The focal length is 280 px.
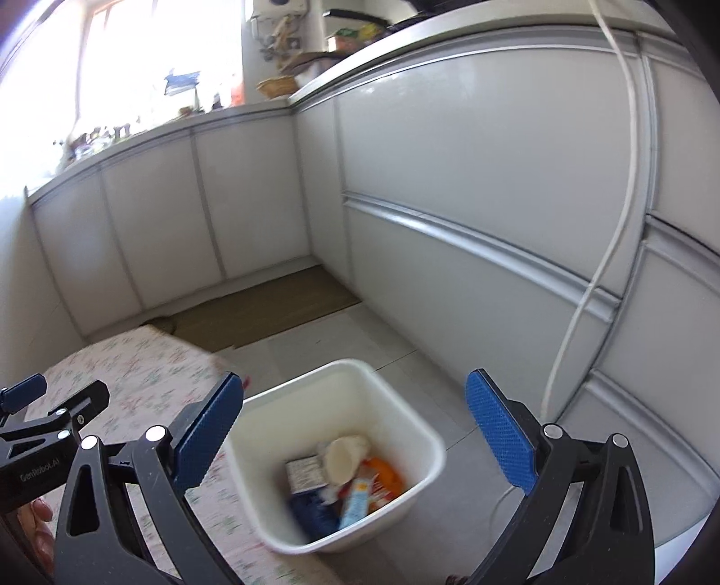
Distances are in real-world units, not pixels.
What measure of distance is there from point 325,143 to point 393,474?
86.8 cm

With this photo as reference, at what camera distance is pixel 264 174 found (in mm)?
973

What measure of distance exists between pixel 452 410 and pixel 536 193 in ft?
1.646

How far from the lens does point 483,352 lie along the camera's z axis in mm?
477

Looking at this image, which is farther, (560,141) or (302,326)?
(302,326)

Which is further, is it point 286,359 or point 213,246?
point 213,246

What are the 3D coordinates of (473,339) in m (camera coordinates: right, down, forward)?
(0.227, 0.080, 0.492)

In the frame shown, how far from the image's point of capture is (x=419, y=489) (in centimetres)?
22.8

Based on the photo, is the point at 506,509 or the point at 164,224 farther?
the point at 164,224

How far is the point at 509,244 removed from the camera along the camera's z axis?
0.361 metres

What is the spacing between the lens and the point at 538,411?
0.375 metres

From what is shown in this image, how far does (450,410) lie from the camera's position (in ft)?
1.940

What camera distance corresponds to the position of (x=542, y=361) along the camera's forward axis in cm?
35.1

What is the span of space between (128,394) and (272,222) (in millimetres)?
878

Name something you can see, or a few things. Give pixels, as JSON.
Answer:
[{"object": "white plastic bin", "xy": [405, 405]}, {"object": "white cable", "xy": [620, 224]}]

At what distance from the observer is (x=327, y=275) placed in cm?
120.8

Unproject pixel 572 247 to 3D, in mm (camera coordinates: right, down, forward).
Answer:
(272, -63, 265)

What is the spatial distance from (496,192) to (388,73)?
338 millimetres
